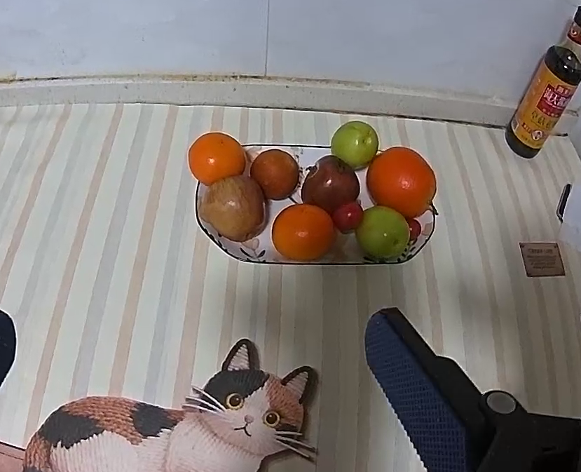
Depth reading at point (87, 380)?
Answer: The range from the camera to point (87, 380) is 14.9 inches.
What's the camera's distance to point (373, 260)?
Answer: The z-distance from the camera to point (373, 260) is 18.3 inches.
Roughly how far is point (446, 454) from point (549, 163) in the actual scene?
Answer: The direct distance between point (446, 454) and point (549, 163) works out to 26.6 inches.
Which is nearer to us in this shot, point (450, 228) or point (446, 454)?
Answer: Of point (446, 454) and point (450, 228), the one nearer the lens is point (446, 454).
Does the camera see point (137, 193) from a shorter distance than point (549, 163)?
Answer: Yes
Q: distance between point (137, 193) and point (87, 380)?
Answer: Point (137, 193) and point (87, 380) are 9.1 inches apart.
